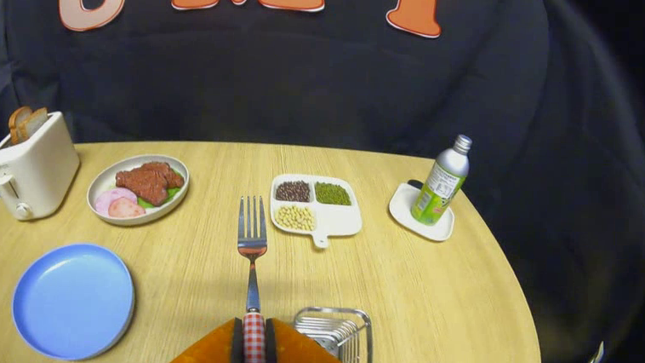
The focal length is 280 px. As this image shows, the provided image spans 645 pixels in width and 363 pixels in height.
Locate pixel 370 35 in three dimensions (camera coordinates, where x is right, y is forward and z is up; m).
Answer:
(0.141, 0.592, 0.408)

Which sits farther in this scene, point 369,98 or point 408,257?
point 369,98

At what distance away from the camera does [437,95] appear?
71.3 cm

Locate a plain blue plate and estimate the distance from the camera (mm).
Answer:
(73, 302), 228 mm

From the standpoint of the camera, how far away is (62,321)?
19.6 cm

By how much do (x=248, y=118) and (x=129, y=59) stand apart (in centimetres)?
40.2

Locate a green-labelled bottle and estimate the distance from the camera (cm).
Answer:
(442, 186), 46.8 cm

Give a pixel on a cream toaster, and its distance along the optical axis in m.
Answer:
(32, 168), 0.281 m

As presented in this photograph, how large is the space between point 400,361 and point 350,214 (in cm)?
28.6

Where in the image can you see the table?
[453,317]

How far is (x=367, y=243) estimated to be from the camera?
44.6 cm

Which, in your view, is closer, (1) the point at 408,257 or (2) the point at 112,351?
(2) the point at 112,351

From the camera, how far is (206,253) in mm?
374

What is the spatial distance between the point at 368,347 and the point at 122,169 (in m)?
0.60

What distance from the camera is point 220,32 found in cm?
55.9

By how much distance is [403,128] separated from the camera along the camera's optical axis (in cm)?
78.1

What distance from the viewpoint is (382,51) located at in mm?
622

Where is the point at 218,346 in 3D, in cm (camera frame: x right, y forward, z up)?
(-4.2, 9.5, -8.2)

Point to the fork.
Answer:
[252,265]

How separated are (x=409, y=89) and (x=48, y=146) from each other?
85.7 cm

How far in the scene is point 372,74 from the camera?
26.20 inches

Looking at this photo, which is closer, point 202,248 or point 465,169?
point 202,248
